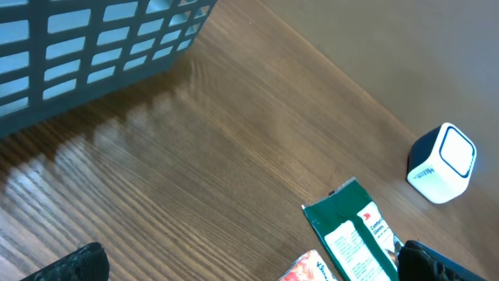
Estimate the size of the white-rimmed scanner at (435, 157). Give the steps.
Physical size: about 11.9 cm
Endpoints: (418, 140), (466, 188)
Size in pixels = sqrt((466 - 418)^2 + (188 - 140)^2) = 68 px
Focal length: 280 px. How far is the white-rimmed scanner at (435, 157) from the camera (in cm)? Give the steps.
Distance from the camera = focal length * physical size / size in pixels = 280 * 11.9 / 68 = 49.0 cm
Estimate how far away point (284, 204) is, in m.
0.338
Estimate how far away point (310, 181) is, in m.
0.382
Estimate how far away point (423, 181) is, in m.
0.497
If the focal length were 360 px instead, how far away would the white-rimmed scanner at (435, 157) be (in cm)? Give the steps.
Distance from the camera = focal length * physical size / size in pixels = 360 * 11.9 / 68 = 63.0 cm
